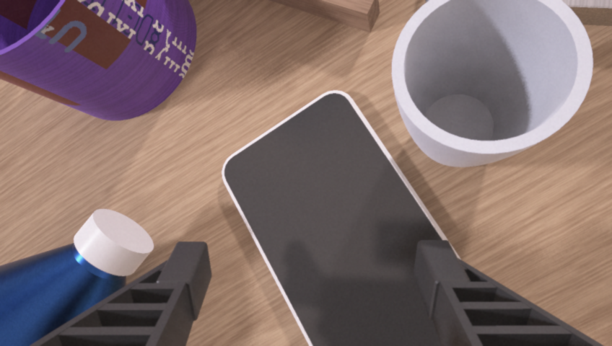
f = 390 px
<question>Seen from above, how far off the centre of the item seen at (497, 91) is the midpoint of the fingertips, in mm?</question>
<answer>78</answer>
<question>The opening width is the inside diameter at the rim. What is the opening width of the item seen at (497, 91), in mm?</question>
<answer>46</answer>
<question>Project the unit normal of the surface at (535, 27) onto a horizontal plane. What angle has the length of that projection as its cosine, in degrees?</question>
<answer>4</answer>
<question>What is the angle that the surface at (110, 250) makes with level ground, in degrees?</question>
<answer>34</answer>
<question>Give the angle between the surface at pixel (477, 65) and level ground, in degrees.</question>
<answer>81</answer>
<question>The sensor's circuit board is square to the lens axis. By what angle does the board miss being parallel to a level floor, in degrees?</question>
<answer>17</answer>
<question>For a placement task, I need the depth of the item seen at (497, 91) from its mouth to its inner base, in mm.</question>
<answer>64</answer>
